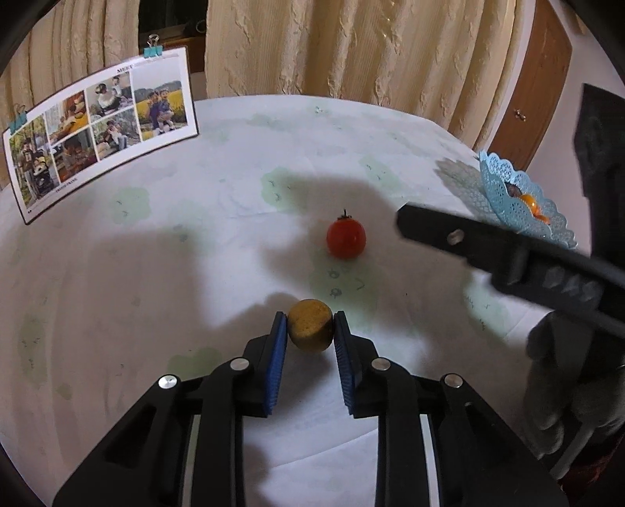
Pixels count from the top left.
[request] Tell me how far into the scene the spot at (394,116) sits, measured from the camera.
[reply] Maybe 45.0 centimeters.
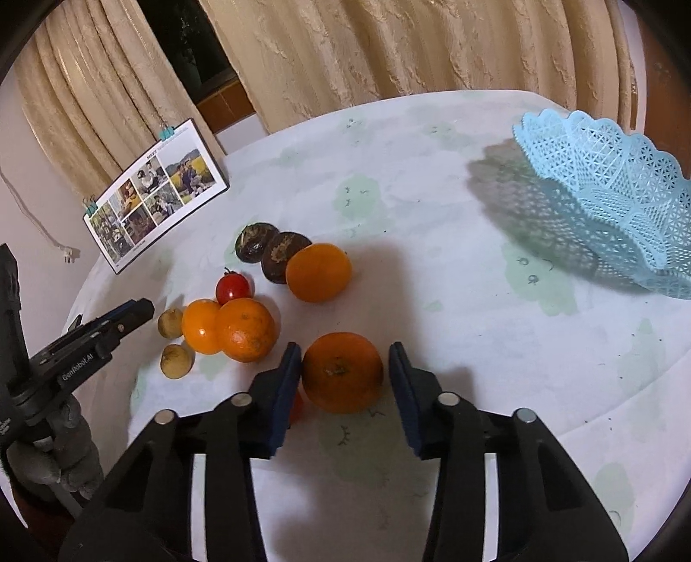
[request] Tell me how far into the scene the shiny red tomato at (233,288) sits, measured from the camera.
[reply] Maybe 18.4 centimeters.
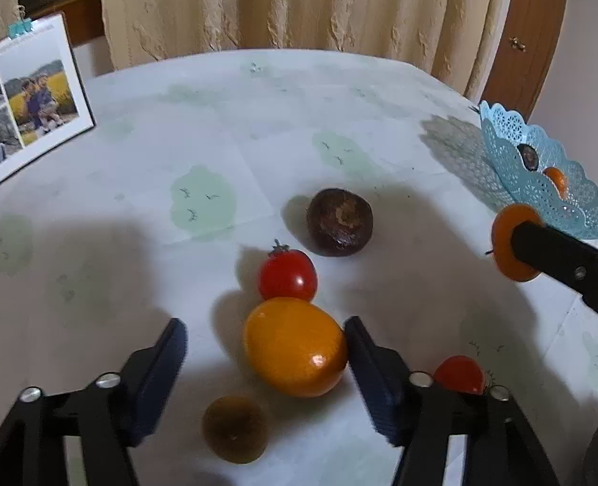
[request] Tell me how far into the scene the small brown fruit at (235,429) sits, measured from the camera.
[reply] Maybe 8.6 centimeters.
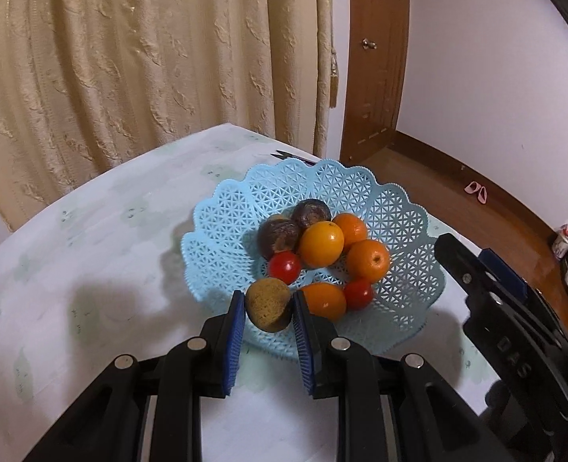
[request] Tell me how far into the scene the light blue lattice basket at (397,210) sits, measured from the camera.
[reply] Maybe 23.1 centimeters.
